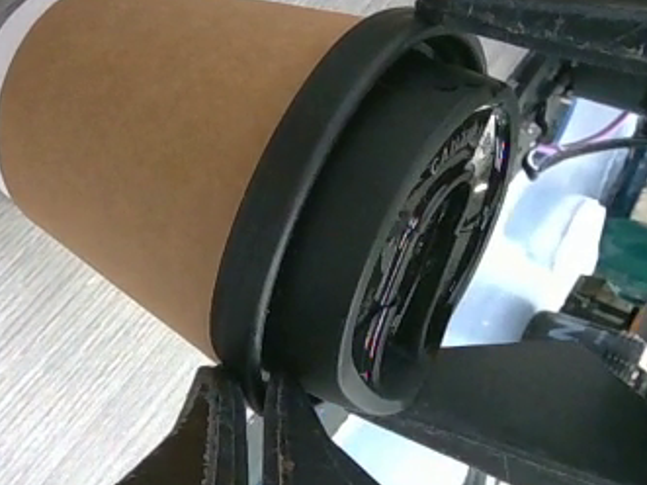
Prompt: What's the z-distance of the kraft-brown coffee cup at [151, 143] from the camera?
[1] 6.6 centimetres
[2] 13.8 centimetres
Response: 2

Prompt: In the actual world, the kraft-brown coffee cup at [151, 143] is how far from the surface at [282, 329]?
[1] 4.1 centimetres
[2] 1.9 centimetres
[3] 0.9 centimetres
[4] 0.4 centimetres
Response: 1

Prompt: What distance is the surface at [73, 452] from the camera at?
[1] 25.5 centimetres
[2] 159.4 centimetres
[3] 47.0 centimetres
[4] 86.6 centimetres
Response: 1

Prompt: In terms of depth, which comes first from the camera: the surface at [0, 231] or the surface at [65, 22]?
[1] the surface at [65, 22]
[2] the surface at [0, 231]
Response: 1

Prompt: The surface at [305, 364] and the surface at [530, 396]: which of them is farther from the lens?
[1] the surface at [305, 364]
[2] the surface at [530, 396]
Response: 2

Prompt: The surface at [350, 67] — depth?
[1] 12.7 centimetres
[2] 25.1 centimetres
[3] 17.8 centimetres
Response: 1

